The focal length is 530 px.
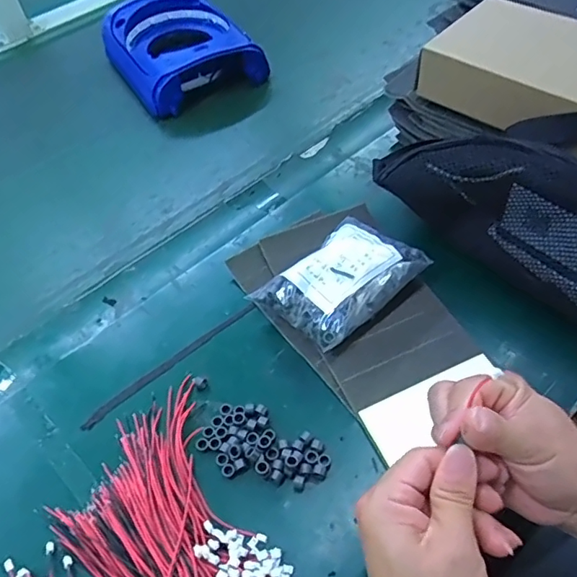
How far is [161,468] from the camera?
0.402m

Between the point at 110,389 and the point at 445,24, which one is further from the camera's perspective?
the point at 445,24

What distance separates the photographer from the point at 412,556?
250 millimetres

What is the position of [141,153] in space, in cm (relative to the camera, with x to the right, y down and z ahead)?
(-18.8, -17.2, 68.9)

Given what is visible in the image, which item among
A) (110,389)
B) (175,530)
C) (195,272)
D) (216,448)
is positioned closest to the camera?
(175,530)

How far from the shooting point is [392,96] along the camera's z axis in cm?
60.3

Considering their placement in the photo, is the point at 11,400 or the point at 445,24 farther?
the point at 445,24

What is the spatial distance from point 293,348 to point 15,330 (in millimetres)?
268

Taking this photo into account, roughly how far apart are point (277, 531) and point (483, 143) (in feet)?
1.148

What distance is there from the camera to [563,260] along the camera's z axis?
432mm

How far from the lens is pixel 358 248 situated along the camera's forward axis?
458 millimetres

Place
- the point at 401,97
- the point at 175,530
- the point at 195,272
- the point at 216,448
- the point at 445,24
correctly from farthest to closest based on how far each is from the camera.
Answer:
the point at 445,24 → the point at 401,97 → the point at 195,272 → the point at 216,448 → the point at 175,530

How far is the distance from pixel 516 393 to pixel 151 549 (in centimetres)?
26.5

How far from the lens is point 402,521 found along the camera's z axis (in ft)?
0.860

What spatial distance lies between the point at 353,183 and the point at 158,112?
27.7 centimetres

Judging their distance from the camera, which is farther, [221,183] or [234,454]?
[221,183]

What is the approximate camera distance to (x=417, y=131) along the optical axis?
1.988 ft

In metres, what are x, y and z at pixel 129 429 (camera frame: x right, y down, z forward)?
(-0.131, 0.116, 0.428)

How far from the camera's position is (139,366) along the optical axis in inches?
18.32

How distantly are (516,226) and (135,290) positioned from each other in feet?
1.177

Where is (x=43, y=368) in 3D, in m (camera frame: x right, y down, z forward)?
(-0.220, 0.072, 0.474)

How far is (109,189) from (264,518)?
1.477 feet

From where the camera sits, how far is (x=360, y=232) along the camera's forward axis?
47.7 cm
